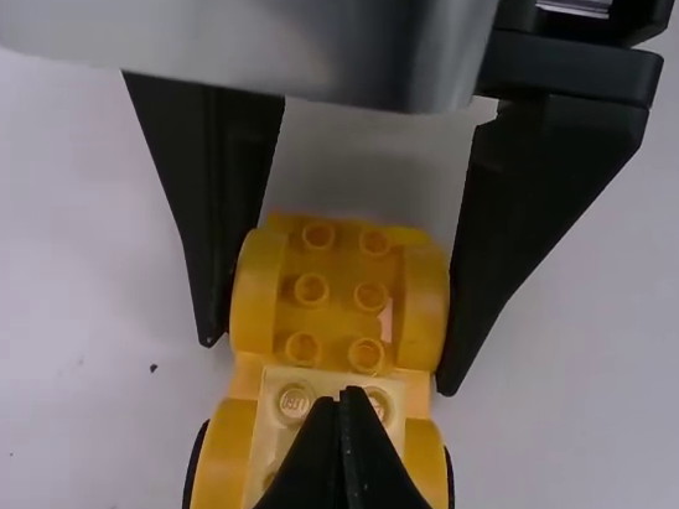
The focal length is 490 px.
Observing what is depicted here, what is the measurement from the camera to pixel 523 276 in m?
0.10

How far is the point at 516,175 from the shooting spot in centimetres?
9.5

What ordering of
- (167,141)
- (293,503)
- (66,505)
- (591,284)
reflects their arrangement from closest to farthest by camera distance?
1. (293,503)
2. (167,141)
3. (66,505)
4. (591,284)

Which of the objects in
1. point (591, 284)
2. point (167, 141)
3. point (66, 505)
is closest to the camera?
point (167, 141)

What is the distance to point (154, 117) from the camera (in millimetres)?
97

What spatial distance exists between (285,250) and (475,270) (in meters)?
0.05

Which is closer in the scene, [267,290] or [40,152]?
[267,290]

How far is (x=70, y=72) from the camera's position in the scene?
0.18 m

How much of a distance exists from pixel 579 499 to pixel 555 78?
11.5 cm

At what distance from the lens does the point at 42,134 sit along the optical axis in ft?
0.56

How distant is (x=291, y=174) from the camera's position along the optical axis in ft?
0.56

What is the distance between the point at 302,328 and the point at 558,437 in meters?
0.08

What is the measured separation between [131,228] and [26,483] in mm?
77

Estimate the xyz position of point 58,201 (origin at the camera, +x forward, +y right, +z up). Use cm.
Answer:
(16.0, -9.4, 1.8)

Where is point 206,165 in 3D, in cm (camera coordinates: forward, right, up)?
(10.2, -2.8, 1.9)

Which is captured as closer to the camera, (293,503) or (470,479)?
(293,503)

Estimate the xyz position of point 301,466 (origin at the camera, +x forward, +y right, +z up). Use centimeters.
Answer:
(6.5, -0.5, -2.8)

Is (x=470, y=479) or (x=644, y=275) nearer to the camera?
(x=470, y=479)

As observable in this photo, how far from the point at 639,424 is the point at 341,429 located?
0.11 m

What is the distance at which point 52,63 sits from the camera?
0.598 feet

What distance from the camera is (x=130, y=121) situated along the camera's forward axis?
17.4cm

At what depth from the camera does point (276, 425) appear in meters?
0.11
